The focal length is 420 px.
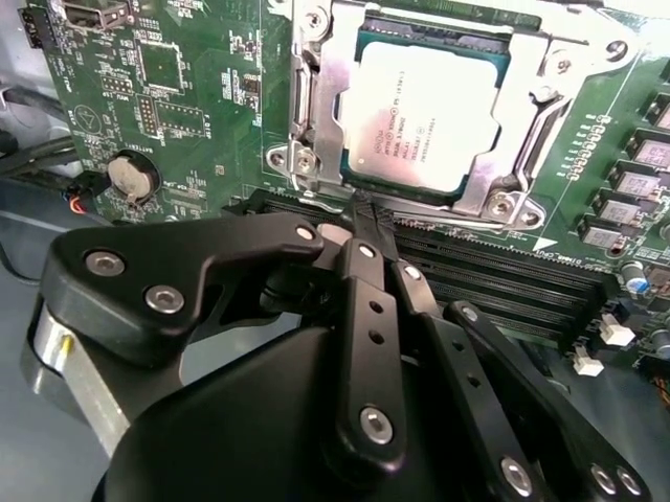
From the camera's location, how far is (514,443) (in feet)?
0.239

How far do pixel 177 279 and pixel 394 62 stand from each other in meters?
0.086

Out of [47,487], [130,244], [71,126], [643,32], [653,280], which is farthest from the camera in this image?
[71,126]

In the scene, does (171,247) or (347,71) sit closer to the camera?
(171,247)

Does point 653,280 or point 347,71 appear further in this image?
point 653,280

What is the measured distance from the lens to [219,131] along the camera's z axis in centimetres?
15.7

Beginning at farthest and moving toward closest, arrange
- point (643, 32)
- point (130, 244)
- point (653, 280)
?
1. point (653, 280)
2. point (643, 32)
3. point (130, 244)

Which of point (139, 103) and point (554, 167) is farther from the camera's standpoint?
point (139, 103)

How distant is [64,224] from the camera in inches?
8.41

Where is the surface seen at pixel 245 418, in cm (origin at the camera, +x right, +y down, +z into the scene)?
(-1.3, 2.6, 6.2)

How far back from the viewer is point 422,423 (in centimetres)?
7.8

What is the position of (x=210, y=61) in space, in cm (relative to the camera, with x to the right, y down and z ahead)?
(-4.2, -6.4, 14.1)

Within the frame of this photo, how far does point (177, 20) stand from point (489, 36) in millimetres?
98

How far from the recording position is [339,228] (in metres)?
0.128

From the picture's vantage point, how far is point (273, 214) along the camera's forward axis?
0.361ft

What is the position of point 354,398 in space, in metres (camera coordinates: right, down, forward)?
(0.003, 0.024, 0.066)

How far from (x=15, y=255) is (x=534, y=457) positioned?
0.224m

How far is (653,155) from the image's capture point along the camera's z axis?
0.116 meters

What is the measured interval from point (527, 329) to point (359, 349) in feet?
0.416

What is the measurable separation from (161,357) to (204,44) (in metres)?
0.112

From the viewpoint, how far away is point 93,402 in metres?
0.065

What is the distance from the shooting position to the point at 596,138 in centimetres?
12.3
